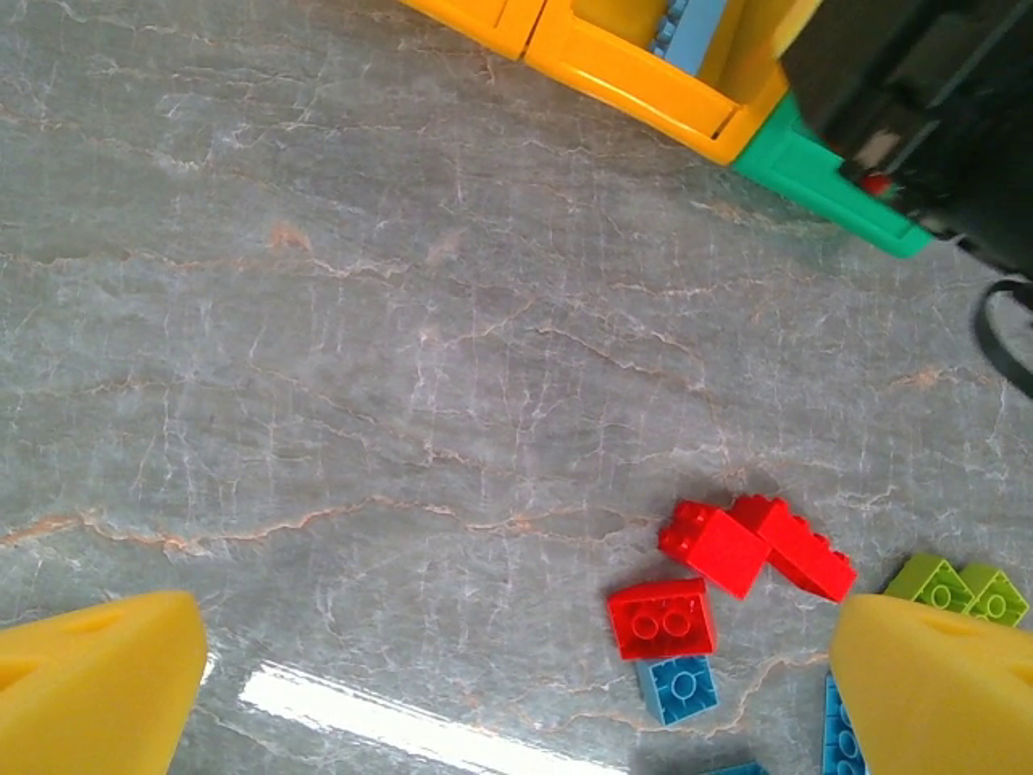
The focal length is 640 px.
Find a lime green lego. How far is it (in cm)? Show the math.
Position in the image: (927, 580)
Endpoints: (900, 572), (970, 591)
Size in pixels = √((970 - 900)² + (591 - 572)²) = 73 px
Actual size ≈ 4.0 cm
Depth = focal length × actual size / size in pixels = 640 × 4.0 / 73 = 35.1 cm
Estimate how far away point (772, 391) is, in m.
0.362
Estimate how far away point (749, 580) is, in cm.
31.8
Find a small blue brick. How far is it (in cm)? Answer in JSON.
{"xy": [686, 28], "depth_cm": 32.1}
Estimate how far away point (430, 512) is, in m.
0.312
